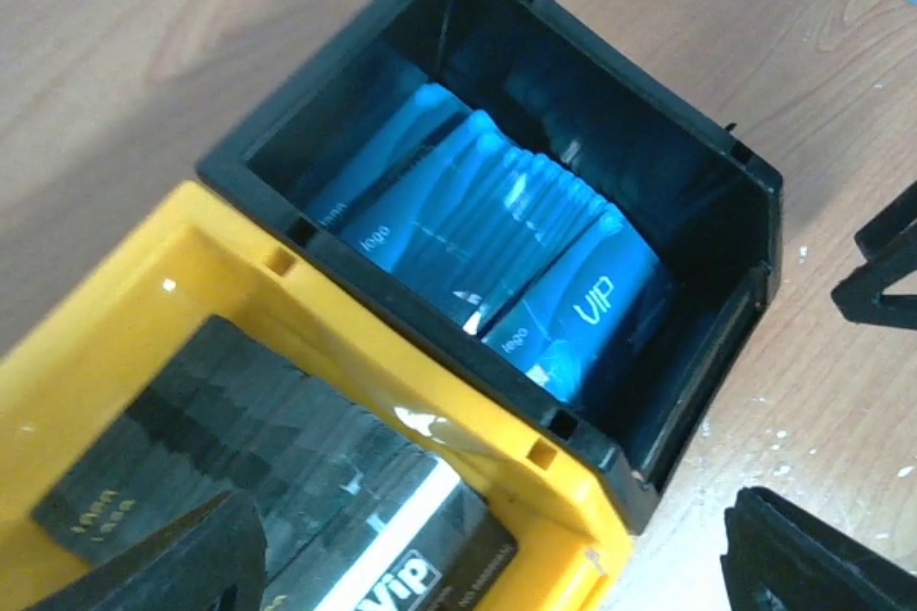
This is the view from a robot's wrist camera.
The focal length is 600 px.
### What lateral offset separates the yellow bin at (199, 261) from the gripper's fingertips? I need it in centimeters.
left by 8.7 cm

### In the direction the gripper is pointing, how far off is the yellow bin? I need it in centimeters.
9.3 cm

